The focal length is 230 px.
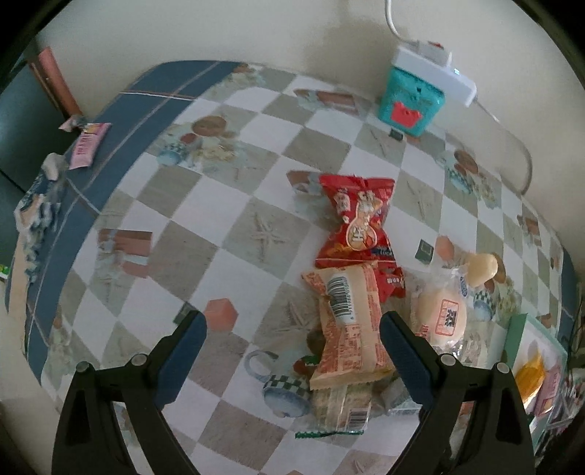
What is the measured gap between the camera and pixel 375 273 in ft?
0.58

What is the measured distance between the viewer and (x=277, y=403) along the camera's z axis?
160mm

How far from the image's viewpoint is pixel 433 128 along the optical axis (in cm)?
27.4

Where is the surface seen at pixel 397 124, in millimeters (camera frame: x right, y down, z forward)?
(152, -181, 259)

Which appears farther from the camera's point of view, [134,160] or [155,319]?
[134,160]

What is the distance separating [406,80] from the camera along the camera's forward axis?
188 mm

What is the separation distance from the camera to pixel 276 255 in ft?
0.66

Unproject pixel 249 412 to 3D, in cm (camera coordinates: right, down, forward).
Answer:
(-3.6, 13.9, 15.6)

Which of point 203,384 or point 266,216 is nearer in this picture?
point 203,384

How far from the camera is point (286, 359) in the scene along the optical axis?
173 mm

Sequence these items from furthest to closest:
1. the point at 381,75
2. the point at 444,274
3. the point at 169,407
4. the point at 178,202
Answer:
the point at 381,75, the point at 178,202, the point at 444,274, the point at 169,407

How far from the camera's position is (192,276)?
19.1cm

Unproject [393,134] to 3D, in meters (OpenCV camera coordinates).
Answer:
(0.143, -0.164, 0.261)

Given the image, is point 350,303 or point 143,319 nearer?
point 350,303

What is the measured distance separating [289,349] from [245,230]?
0.11 m

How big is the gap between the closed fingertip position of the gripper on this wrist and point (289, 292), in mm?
60

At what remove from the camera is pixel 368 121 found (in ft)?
0.87

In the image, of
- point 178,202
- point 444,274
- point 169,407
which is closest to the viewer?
point 169,407

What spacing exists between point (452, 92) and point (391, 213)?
0.613 ft

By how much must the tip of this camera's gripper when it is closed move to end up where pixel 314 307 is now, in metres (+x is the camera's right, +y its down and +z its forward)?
(0.020, 0.014, 0.057)

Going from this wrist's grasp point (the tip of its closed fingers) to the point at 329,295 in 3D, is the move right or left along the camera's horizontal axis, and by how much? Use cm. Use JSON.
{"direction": "right", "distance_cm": 2.8}

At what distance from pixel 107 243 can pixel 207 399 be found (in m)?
0.20

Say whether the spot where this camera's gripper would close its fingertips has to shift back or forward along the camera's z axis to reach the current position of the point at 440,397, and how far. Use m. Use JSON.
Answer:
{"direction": "back", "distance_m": 0.083}

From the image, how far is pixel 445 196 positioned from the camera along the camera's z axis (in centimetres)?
23.2

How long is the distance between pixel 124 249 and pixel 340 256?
0.22 meters

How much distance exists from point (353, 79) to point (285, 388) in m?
0.43

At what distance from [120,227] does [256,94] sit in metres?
0.27
